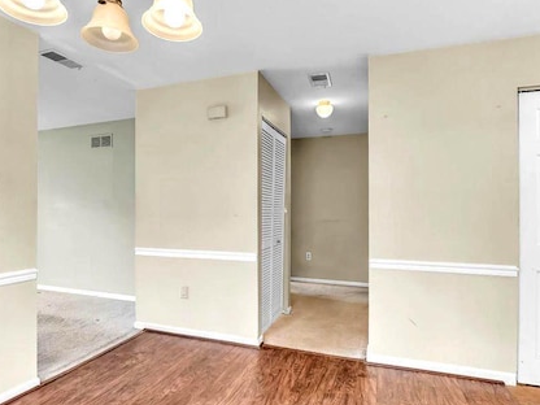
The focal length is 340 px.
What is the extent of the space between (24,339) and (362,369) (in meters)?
2.44

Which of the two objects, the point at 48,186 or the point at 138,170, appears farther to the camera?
the point at 48,186

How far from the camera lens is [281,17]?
2197 mm

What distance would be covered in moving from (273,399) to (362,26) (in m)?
2.53

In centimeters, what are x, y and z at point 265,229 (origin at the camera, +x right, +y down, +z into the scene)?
(-6, 27, 332)

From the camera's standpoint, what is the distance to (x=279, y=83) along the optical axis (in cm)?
340

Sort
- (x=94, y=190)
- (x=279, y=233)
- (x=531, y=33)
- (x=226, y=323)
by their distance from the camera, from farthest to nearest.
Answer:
(x=94, y=190), (x=279, y=233), (x=226, y=323), (x=531, y=33)

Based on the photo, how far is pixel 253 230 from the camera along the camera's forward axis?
3013 millimetres

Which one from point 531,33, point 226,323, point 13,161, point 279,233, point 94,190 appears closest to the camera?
point 13,161

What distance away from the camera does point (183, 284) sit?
3.18 metres

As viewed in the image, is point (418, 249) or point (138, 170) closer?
point (418, 249)

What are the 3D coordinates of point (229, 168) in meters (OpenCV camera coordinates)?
(-0.39, -0.31, 3.08)

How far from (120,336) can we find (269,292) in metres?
1.51

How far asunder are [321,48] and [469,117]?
1.20 metres

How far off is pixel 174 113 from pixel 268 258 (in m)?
1.71

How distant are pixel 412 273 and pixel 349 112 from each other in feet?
8.00

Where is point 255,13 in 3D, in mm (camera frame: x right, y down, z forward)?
(-107, -1179, 2140)

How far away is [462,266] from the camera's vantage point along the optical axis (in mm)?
2594

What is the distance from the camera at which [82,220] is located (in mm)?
4610

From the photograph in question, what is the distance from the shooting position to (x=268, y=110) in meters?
3.36

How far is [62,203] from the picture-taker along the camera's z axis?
15.5 feet

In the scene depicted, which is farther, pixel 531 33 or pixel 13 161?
pixel 531 33

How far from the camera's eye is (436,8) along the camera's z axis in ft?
7.15
